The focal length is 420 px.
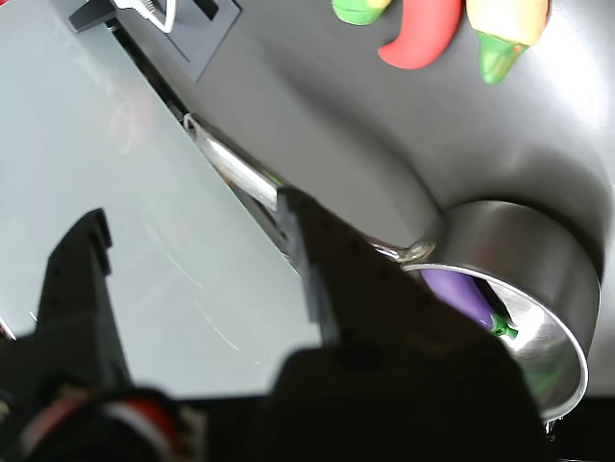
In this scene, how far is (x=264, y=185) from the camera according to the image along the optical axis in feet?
1.06

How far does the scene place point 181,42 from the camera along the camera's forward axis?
44.6cm

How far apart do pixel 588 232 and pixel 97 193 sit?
0.54 metres

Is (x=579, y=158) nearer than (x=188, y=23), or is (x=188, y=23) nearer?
(x=579, y=158)

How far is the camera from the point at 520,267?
0.23 meters

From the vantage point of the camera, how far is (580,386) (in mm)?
230

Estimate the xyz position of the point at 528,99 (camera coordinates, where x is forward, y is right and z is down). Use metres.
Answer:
(0.237, 0.160, -0.093)

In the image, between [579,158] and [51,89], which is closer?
[579,158]

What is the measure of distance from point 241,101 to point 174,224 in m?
0.18

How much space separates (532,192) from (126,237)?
1.500 feet

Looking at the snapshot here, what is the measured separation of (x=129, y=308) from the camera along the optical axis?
481mm

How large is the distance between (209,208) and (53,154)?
0.768 feet

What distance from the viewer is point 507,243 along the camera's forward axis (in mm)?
255

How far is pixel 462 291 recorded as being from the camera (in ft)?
1.19

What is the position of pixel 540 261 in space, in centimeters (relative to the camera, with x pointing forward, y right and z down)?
(23.9, 16.3, 1.9)

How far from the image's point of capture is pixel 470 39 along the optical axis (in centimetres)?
23.7

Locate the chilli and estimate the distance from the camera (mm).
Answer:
(419, 36), 236 mm

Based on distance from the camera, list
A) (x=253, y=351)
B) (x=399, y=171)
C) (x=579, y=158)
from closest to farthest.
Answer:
(x=579, y=158), (x=399, y=171), (x=253, y=351)
